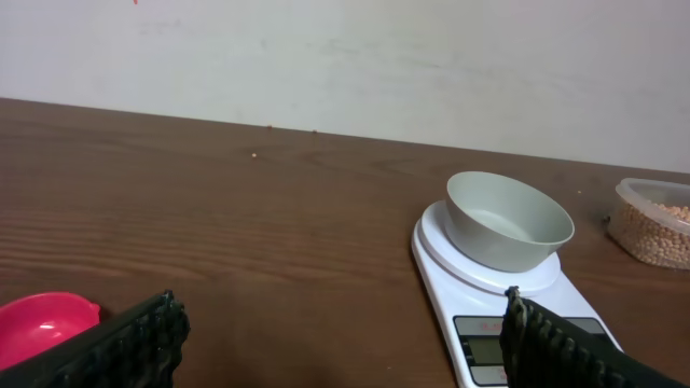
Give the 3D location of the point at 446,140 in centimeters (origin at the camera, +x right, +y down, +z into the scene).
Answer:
(18.6, -10.2, 65.8)

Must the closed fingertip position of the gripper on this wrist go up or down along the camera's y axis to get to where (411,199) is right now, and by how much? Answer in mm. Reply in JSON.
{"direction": "up", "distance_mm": 27}

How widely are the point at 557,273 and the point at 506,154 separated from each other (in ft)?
1.291

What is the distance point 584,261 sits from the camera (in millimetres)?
421

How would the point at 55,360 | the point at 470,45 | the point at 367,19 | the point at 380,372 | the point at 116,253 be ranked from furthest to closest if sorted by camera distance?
the point at 470,45 → the point at 367,19 → the point at 116,253 → the point at 380,372 → the point at 55,360

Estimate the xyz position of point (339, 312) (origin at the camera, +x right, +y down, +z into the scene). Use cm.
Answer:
(-0.7, 9.9, 29.7)

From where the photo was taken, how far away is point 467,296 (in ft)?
0.997

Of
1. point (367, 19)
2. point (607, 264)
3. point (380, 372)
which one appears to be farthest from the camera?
point (367, 19)

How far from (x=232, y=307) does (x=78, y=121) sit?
1.381 ft

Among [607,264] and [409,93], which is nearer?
[607,264]

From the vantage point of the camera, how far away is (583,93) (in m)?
0.641

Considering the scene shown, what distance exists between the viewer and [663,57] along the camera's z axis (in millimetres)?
624

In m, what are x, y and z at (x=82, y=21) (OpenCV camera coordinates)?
(-0.376, -0.246, 0.491)

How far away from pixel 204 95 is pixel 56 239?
32.4cm

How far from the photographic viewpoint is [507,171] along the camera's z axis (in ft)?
2.002

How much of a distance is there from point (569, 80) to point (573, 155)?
0.165 m

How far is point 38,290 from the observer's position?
0.265 metres

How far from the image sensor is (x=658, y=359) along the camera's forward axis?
312 mm

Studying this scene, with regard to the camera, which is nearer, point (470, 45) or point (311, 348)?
point (311, 348)

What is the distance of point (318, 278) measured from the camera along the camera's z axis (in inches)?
12.75

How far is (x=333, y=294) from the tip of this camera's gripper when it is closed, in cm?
22.4

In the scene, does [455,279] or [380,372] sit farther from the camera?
[455,279]

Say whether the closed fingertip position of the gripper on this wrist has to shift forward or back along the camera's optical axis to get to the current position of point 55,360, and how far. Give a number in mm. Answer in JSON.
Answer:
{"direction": "back", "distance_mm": 32}

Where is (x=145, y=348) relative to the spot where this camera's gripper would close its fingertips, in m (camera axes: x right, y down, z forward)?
(-0.045, 0.001, -0.017)

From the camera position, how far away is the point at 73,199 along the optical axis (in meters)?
0.358

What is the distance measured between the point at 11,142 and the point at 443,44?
61.2cm

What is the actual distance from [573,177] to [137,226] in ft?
2.278
